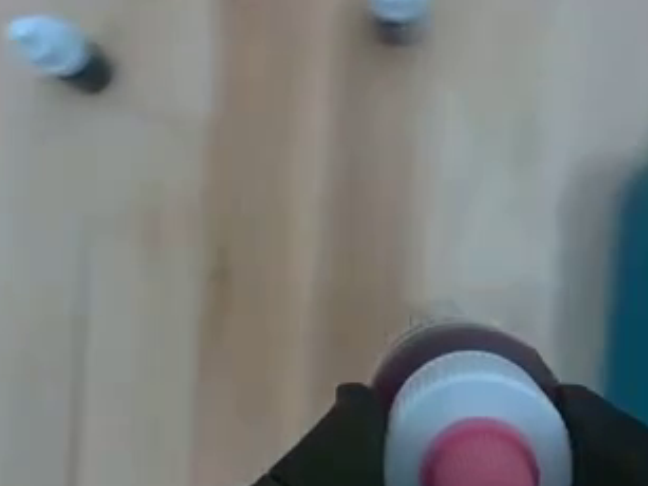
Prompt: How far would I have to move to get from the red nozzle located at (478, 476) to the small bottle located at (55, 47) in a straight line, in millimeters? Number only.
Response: 214

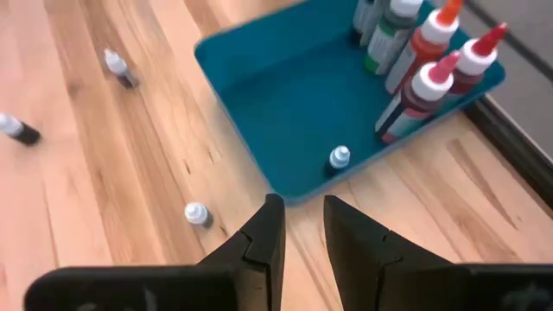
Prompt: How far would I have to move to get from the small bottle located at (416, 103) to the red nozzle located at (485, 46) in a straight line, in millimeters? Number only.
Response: 66

